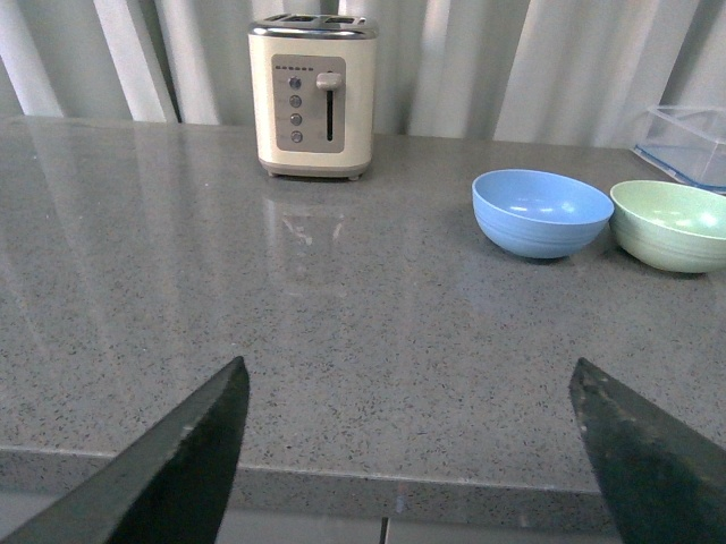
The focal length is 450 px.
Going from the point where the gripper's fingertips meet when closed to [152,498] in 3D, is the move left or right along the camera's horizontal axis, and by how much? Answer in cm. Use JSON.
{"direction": "left", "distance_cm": 3.8}

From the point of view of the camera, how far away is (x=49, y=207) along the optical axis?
511mm

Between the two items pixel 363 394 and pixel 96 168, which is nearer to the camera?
pixel 363 394

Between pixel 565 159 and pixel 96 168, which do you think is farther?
pixel 565 159

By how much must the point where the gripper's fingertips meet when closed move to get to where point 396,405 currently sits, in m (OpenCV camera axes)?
(0.012, 0.057, 0.178)

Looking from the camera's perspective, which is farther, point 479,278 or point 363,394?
point 479,278

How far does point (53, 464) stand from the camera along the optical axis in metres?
0.25

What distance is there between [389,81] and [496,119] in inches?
7.82

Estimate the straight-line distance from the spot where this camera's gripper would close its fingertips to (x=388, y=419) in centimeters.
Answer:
17.9

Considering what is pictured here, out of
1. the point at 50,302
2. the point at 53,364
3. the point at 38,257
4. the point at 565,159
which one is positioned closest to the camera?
the point at 53,364

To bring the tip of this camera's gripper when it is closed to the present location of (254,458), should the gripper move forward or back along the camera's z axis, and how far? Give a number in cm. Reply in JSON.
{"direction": "forward", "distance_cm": 14.3}

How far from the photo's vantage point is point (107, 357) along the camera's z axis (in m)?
0.31

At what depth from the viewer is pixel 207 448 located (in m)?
0.08

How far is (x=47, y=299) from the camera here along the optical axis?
0.36 m

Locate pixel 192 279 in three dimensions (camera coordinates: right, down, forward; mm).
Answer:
(-149, 1, 394)

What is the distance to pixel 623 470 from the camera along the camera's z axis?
3.26 inches

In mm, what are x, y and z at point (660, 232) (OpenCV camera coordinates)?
(260, -40, 392)

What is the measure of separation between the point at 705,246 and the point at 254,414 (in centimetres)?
38.9

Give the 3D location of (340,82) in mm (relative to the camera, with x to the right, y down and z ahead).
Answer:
(-25, -223, 512)

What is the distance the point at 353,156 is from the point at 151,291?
30.2 cm

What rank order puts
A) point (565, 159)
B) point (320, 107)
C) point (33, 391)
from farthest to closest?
point (565, 159) → point (320, 107) → point (33, 391)

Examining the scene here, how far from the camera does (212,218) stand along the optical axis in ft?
1.65

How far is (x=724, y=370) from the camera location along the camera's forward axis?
1.042ft

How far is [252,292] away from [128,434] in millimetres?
152

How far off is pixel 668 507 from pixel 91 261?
457 millimetres

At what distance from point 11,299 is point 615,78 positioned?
0.87 m

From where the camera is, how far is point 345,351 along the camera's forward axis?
320 millimetres
